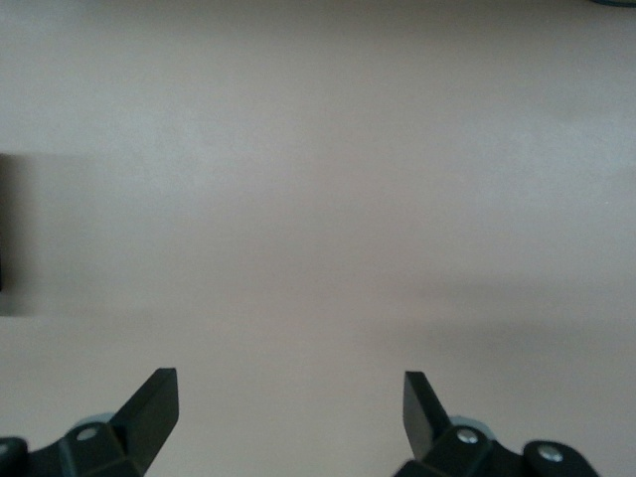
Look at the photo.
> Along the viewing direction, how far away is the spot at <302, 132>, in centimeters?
Around 56.0 cm
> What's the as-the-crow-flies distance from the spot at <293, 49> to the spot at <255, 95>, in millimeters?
Around 85 mm
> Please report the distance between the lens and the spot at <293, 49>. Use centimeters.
Around 54.7 cm
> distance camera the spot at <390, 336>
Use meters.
Around 0.590 m
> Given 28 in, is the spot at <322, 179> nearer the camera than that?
Yes
